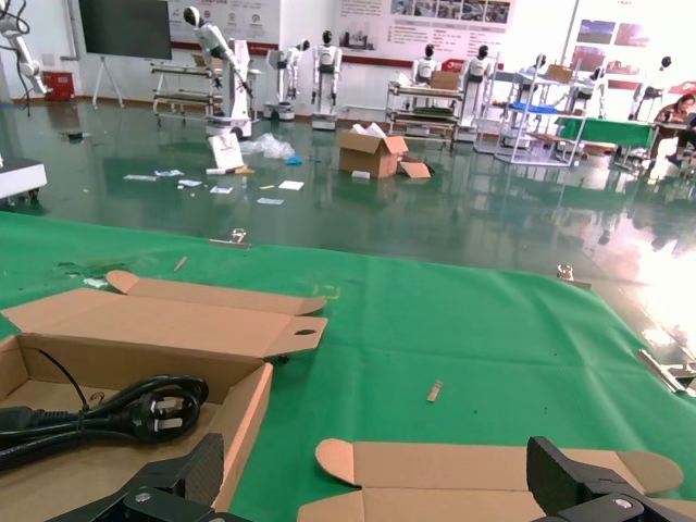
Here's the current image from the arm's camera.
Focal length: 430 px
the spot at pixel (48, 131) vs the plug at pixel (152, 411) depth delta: 420 centimeters.
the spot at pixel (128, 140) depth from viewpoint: 456 centimeters.
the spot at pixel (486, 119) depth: 549 centimeters.
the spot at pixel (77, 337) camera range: 40 centimeters.
